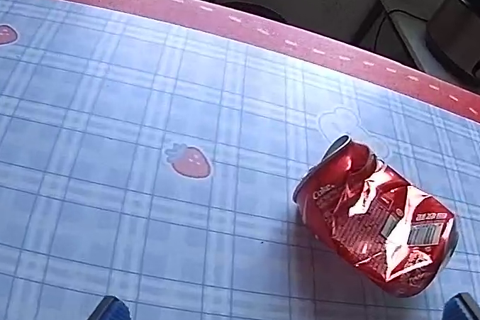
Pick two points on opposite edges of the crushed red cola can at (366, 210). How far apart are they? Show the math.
True size ≈ 9.4 cm
Opposite edges: (313, 168), (440, 268)
Size in pixels = √((440 − 313)² + (268 − 168)²) = 162 px
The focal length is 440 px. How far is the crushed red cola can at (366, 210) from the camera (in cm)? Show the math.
Depth = focal length × true size ÷ size in pixels = 440 × 9.4 ÷ 162 = 25.5 cm
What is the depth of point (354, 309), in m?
0.263
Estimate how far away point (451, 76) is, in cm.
112.3
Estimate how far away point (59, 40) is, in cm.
28.5
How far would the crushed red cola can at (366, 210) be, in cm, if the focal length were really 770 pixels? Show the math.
Depth = focal length × true size ÷ size in pixels = 770 × 9.4 ÷ 162 = 44.7 cm
